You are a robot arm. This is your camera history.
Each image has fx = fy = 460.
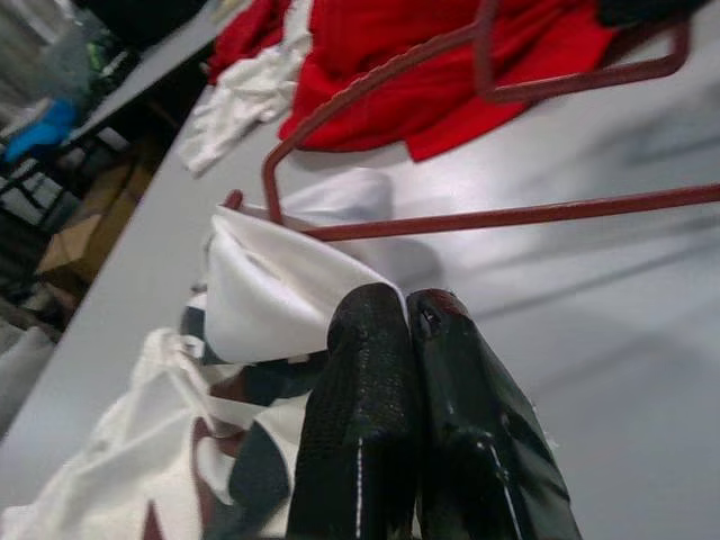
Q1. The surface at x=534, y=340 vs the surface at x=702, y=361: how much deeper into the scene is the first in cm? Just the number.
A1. 4.2

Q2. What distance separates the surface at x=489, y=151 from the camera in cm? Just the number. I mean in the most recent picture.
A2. 31.4

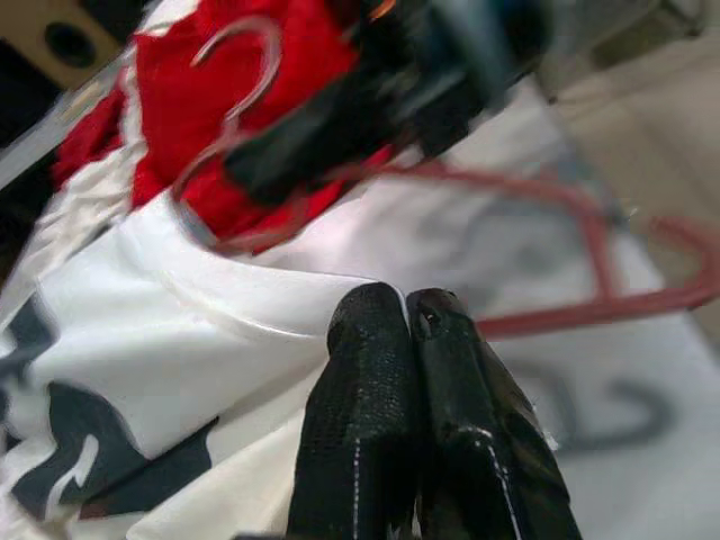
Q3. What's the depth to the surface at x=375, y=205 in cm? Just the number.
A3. 32.0

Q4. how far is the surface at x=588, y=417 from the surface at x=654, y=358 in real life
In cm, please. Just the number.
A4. 3.6

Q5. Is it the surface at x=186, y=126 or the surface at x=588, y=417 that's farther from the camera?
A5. surface at x=186, y=126

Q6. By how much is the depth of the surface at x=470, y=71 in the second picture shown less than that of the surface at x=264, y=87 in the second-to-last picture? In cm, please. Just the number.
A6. 41.8

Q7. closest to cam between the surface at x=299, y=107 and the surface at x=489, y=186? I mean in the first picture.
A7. surface at x=489, y=186

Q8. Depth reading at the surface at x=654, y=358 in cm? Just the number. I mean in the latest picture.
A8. 18.6

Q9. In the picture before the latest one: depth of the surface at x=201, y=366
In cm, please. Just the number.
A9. 29.9

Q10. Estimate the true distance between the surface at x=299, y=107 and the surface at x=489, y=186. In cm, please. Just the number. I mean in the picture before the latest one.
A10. 22.2

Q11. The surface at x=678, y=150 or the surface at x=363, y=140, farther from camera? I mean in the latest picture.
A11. surface at x=678, y=150

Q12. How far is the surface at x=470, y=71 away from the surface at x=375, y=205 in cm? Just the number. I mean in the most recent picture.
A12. 16.9

